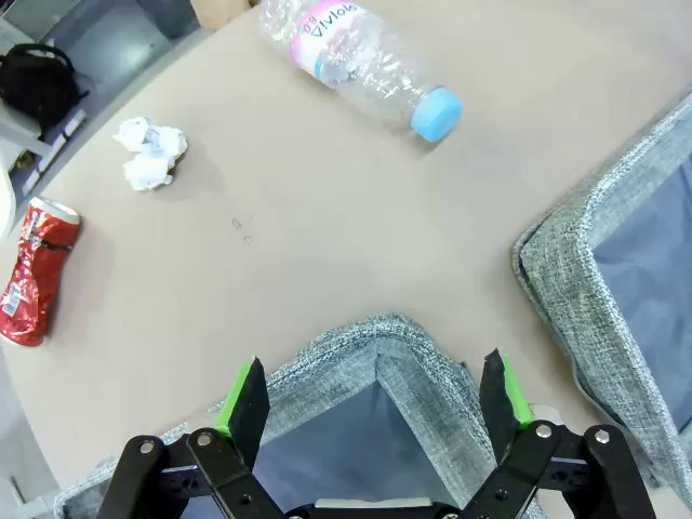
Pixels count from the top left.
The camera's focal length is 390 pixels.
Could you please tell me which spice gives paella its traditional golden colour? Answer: Saffron
Is the camera closer to pixel (x=509, y=471) than to the red metal can located at (x=32, y=276)? Answer: yes
How long would a straight line from the paper wad located at (x=149, y=151) to the red metal can located at (x=32, y=276) be in m? Answer: roughly 0.146m
Find the distance between pixel (x=266, y=186) and the table located at (x=325, y=249). (in m) Answer: roughly 0.062m
Please compare pixel (x=659, y=422) and the paper wad located at (x=149, y=151) and say which is nearer to the camera. Answer: pixel (x=659, y=422)
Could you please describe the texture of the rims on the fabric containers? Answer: Woven, flecked grey
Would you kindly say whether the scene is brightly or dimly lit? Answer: Brightly lit
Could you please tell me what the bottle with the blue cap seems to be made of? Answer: It seems to be made of clear plastic.
